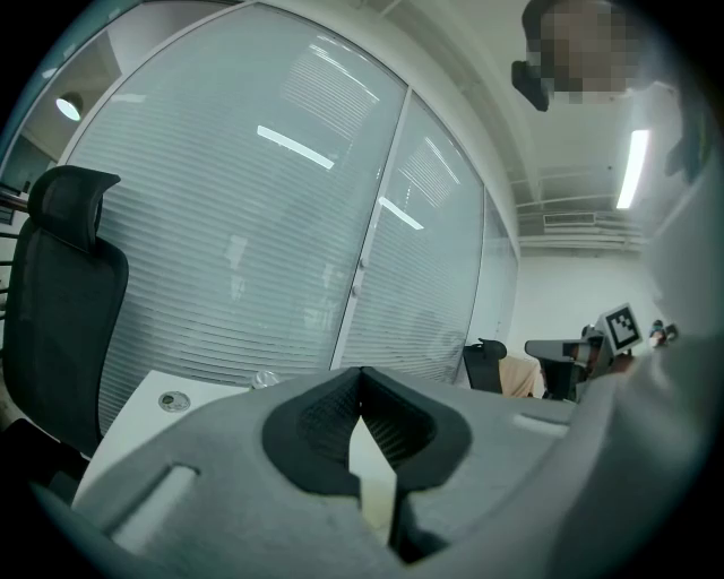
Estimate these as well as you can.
Q: For the log: distance between pixel (328, 208) and pixel (343, 176) (centimeters)? Just the number.
A: 13.3
Q: For the log: distance between pixel (308, 302) and pixel (416, 240) (centimeters)? Just the number.
A: 54.2
Q: For the log: distance between pixel (233, 212) and pixel (235, 154) (centimeters)? Just the number.
A: 17.2
Q: Is the gap between the camera and pixel (343, 176) smaller than 40 cm? Write 1 for yes and 0 for no.
A: 0
Q: Depth reading at pixel (328, 208) (centimeters)? Just the number.
A: 50.4
